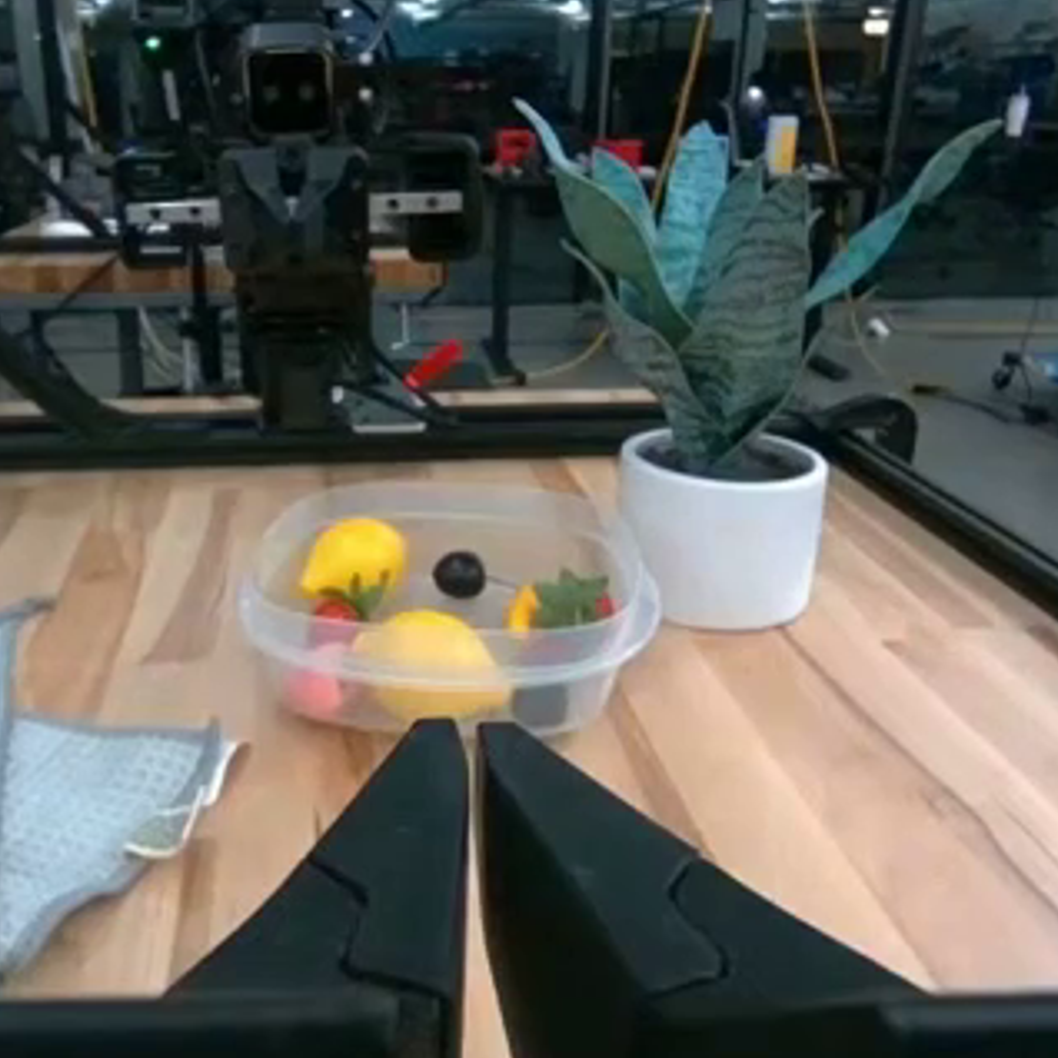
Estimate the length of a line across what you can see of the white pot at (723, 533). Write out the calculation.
True size: about 8.6 cm
Edge pixels: (629, 526), (819, 537)
Size in pixels = sqrt((819 - 629)^2 + (537 - 526)^2) = 190 px
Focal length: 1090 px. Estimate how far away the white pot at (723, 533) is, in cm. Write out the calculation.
Depth = focal length * true size / size in pixels = 1090 * 8.6 / 190 = 49.3 cm
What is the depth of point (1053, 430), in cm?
368.6
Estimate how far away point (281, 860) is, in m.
0.35
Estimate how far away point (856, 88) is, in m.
4.21
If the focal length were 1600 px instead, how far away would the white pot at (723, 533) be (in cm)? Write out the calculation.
Depth = focal length * true size / size in pixels = 1600 * 8.6 / 190 = 72.4 cm
